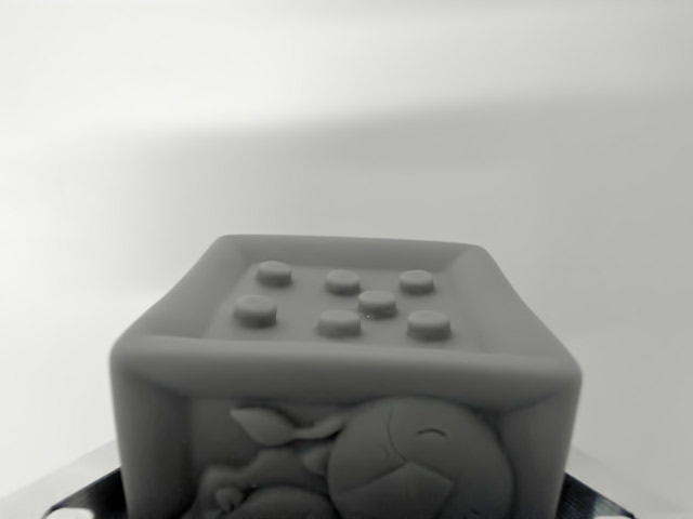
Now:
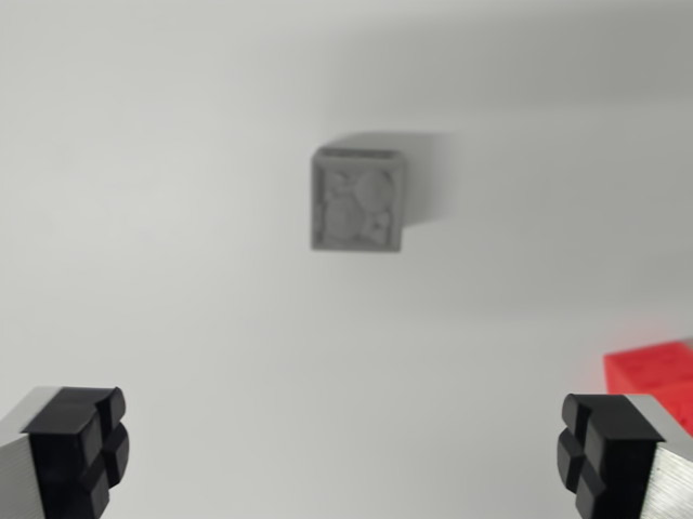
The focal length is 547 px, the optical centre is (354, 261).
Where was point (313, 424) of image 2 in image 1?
out of view
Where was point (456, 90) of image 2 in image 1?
[586, 55]
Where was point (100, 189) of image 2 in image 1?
out of view
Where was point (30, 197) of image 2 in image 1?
out of view
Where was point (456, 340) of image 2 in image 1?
out of view
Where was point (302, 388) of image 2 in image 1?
out of view
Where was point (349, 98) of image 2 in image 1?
[324, 77]
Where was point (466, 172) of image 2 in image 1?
[596, 248]
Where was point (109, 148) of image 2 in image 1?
out of view
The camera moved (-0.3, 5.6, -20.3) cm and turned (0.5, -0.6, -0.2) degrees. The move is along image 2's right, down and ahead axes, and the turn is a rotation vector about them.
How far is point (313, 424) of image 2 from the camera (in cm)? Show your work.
Same point in image 1: out of view, so can't triangulate
Estimated depth: about 41.4 cm
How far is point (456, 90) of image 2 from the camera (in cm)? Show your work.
Same point in image 1: (586, 55)
Lens distortion: small
With the camera's turn undone = (586, 55) rotated by (-0.5, 0.6, 0.2) degrees = (593, 60)
Shift in x = 593 - 456 = 137 px
Pixels from centre = 593 - 354 = 239 px
Depth = (focal length * move right - pixels from centre * move ahead) / shift = (547 * (-0.3) - 239 * (-20.3)) / 137 = (-164.1 - (-4851.7)) / 137 = 4687.6 / 137 = 34.2 cm
